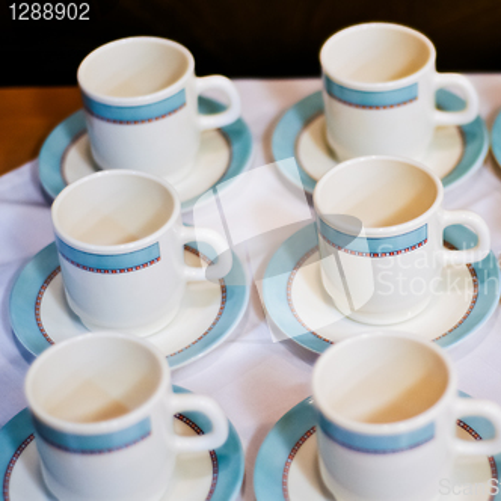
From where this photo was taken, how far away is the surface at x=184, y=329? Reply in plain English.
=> The range from the camera to the surface at x=184, y=329 is 899 mm.
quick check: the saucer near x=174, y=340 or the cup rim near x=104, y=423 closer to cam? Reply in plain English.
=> For the saucer near x=174, y=340 versus the cup rim near x=104, y=423, closer to the camera is the cup rim.
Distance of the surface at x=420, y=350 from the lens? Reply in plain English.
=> The z-distance from the camera to the surface at x=420, y=350 is 782 mm.
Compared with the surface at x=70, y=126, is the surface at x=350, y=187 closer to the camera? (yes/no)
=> Yes.
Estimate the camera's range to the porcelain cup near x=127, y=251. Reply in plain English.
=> Relative to the camera, the porcelain cup near x=127, y=251 sits at a depth of 845 mm.
